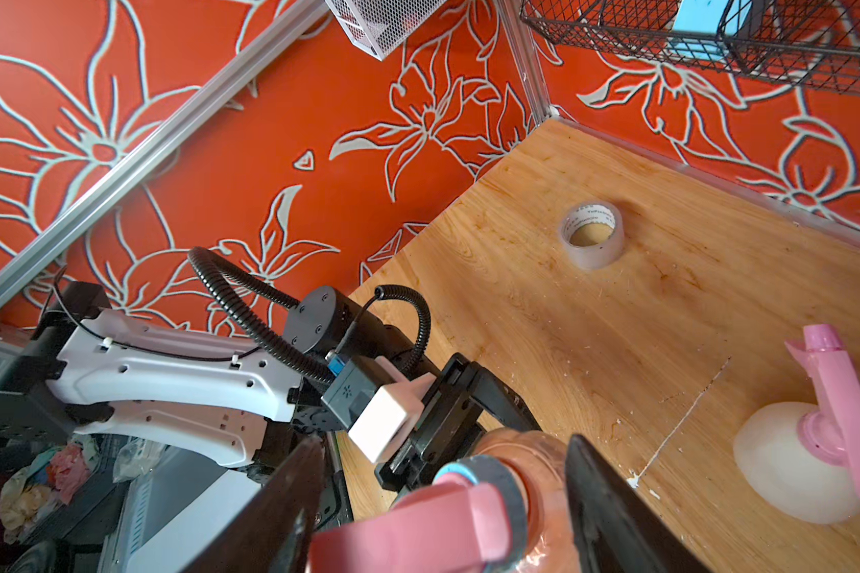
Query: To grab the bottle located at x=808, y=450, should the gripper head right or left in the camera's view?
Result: right
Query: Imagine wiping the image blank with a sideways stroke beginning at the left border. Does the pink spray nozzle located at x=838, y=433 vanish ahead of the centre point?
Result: no
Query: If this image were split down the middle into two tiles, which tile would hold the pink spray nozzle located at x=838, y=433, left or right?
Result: right
